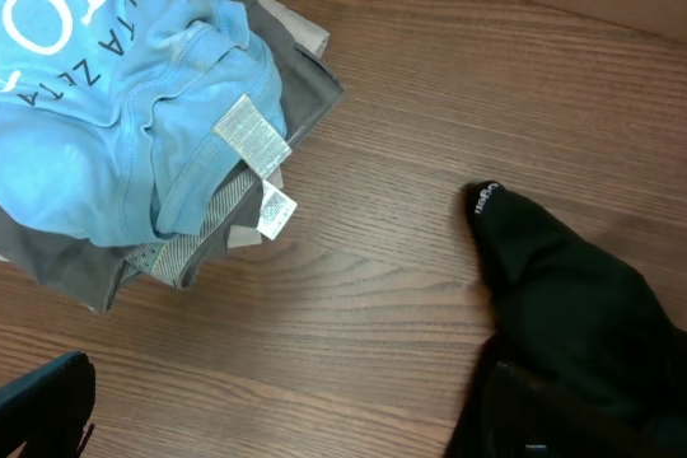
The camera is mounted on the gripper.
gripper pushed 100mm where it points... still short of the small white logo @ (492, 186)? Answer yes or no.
Yes

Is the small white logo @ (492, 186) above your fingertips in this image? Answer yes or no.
Yes

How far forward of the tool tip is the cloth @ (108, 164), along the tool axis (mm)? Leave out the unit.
165

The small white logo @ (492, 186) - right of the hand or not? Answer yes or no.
Yes

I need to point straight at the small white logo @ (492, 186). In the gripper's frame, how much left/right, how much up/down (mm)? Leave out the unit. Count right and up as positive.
(159, -40)

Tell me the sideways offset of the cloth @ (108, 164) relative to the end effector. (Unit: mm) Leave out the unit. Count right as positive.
-108

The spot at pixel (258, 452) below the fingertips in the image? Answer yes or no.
Yes

